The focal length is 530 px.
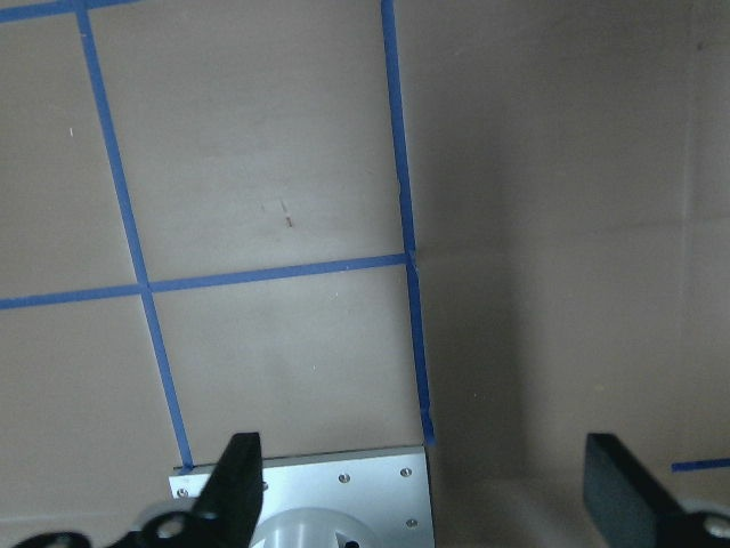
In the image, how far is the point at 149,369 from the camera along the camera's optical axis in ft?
1.610

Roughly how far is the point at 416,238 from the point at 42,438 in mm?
407

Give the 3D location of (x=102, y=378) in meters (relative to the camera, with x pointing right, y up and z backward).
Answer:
(-0.253, -0.098, -0.493)

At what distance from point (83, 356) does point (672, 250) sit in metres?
0.533

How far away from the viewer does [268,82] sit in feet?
1.390

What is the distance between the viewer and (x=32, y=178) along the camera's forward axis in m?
0.444

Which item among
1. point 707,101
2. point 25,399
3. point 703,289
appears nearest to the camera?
point 707,101

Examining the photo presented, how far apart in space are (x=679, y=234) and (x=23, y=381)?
0.605 m

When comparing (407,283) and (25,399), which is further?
(25,399)

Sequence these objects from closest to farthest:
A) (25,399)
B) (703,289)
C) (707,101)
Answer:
(707,101), (703,289), (25,399)

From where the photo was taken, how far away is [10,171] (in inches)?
17.43

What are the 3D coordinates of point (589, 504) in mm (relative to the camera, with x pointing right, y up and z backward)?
(53, -57, -131)

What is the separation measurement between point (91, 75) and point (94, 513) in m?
0.417

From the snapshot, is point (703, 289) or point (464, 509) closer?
point (703, 289)

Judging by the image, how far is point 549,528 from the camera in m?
0.533

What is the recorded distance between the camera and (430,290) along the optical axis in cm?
46.9

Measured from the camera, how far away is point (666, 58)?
418 millimetres

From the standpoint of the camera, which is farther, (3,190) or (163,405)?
(163,405)

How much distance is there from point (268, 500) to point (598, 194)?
0.407m

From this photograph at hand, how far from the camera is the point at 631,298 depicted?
18.54 inches

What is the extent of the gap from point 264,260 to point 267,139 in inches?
4.02

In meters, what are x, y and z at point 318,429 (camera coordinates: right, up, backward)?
(-0.053, -0.149, -0.506)

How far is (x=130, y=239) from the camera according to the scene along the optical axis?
45.8 centimetres
